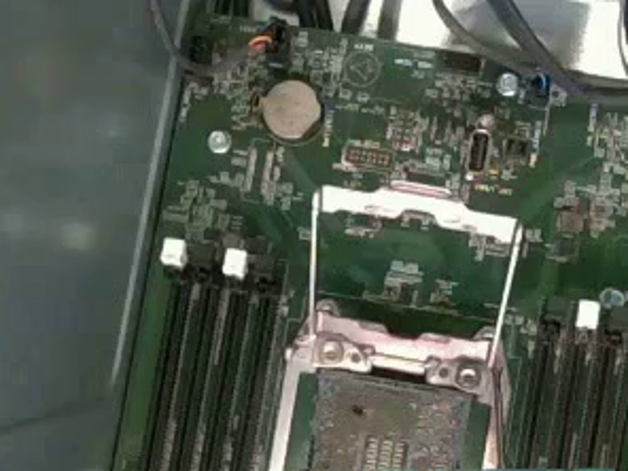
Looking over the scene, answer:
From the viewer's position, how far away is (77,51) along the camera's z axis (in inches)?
9.08

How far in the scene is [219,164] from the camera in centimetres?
29.9

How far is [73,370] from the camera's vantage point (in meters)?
0.26

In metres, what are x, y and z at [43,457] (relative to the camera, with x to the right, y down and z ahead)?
(-0.076, 0.063, 0.254)

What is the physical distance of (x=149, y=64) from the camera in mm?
279

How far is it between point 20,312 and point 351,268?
0.11 m

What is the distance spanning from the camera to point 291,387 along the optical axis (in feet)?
0.94

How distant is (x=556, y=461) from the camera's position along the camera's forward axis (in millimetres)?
270

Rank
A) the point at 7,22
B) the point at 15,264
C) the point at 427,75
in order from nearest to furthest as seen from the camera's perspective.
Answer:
the point at 7,22, the point at 15,264, the point at 427,75

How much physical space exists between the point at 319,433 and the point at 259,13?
0.15 meters

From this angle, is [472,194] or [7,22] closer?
[7,22]

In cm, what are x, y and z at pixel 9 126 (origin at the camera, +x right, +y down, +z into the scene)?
(-6.8, -2.5, 20.4)

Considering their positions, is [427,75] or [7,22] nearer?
[7,22]

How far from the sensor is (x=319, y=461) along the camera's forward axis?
0.28 m

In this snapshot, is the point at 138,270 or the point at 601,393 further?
the point at 138,270

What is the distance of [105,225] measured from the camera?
0.27m

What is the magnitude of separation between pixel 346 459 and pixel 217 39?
0.15 meters

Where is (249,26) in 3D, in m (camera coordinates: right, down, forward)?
(-0.022, -0.073, 0.300)

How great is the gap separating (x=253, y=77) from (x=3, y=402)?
0.13 metres

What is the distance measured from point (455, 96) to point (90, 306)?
0.14m

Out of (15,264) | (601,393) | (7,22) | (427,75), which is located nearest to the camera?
(7,22)

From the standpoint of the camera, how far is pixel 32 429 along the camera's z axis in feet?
0.80

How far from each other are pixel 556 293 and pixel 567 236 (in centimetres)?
2.0
